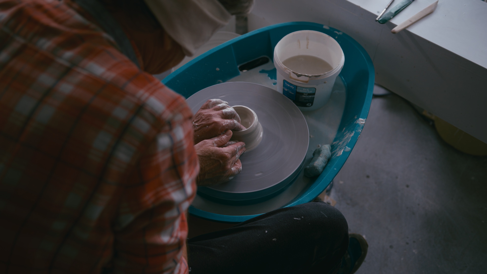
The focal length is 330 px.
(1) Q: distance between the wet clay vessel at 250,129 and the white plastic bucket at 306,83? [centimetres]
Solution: 17.9
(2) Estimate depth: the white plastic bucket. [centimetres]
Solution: 78.8
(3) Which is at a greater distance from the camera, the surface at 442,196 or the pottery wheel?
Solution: surface at 442,196
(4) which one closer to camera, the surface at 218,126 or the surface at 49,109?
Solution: surface at 49,109
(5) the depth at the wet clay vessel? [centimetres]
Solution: 74.2
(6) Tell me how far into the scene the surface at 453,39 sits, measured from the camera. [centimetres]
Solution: 77.8
